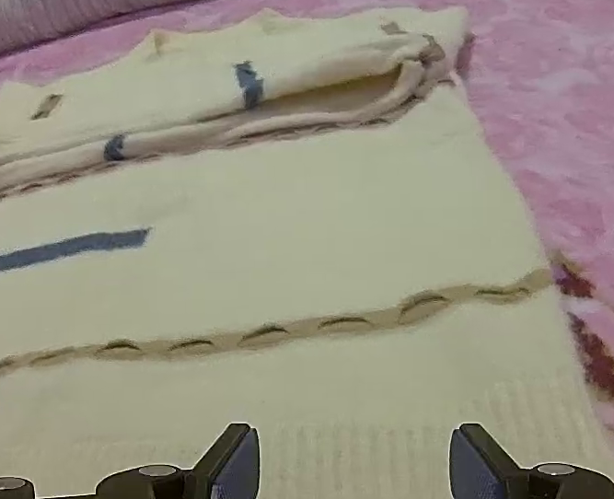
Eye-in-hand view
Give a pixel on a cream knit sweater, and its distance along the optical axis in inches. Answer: (202, 300), 13 inches
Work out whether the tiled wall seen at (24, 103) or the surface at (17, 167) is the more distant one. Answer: No tiled wall visible.
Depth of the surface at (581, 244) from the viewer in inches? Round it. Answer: 13
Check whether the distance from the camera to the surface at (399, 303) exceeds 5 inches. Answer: Yes.
